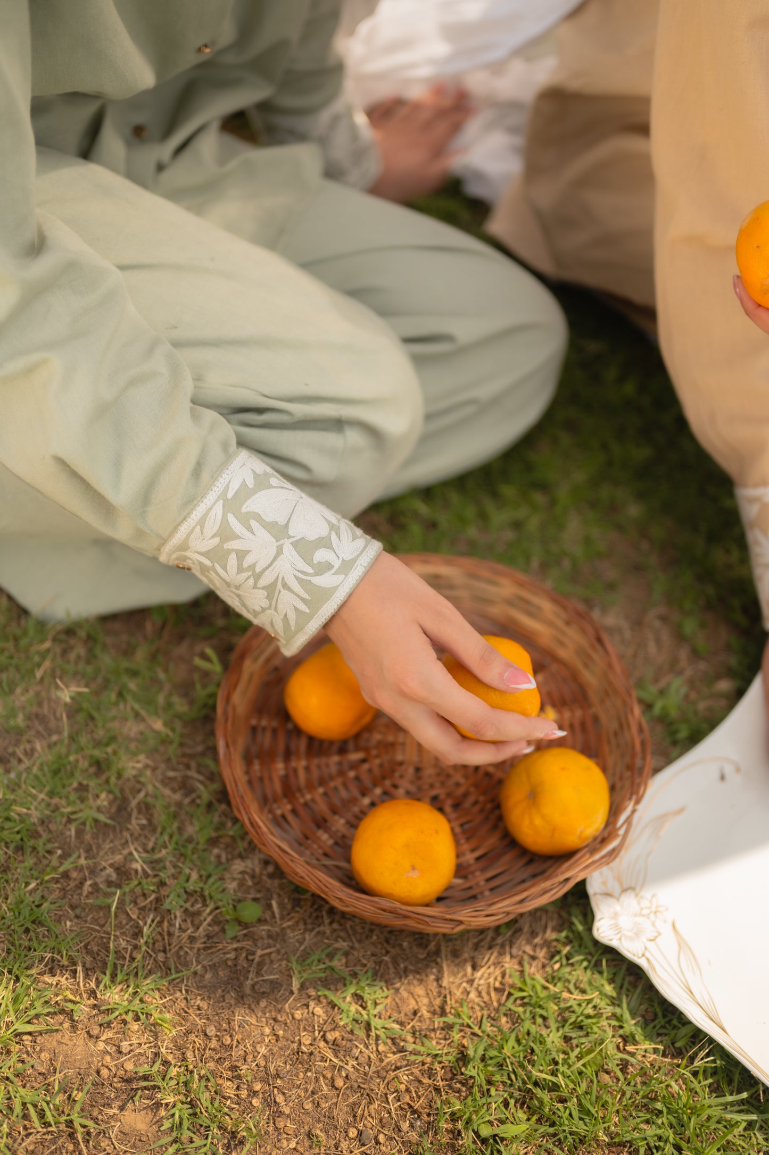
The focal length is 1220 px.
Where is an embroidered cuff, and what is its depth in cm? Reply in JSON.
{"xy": [271, 551], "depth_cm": 70.6}
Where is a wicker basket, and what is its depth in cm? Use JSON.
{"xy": [393, 764], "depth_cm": 85.4}
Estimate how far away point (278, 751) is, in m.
0.85
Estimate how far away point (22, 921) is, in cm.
75.1
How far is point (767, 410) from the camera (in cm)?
81.7
